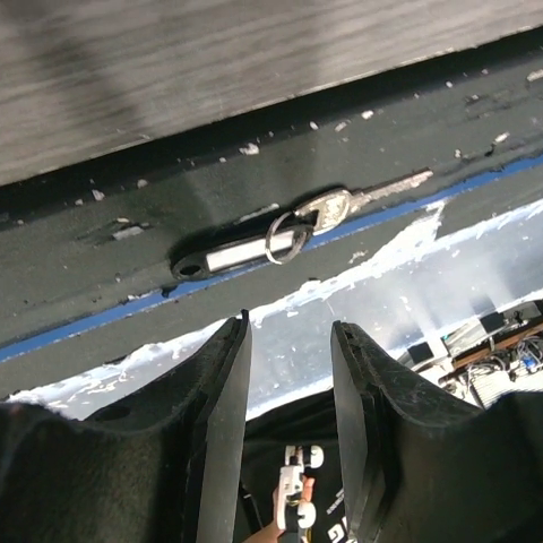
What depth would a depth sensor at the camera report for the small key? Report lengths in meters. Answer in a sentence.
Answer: The distance from the camera to the small key is 0.146 metres.
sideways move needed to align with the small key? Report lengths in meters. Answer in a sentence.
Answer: Seen from the wrist camera, the small key is offset from the fingertips by 0.015 metres right.
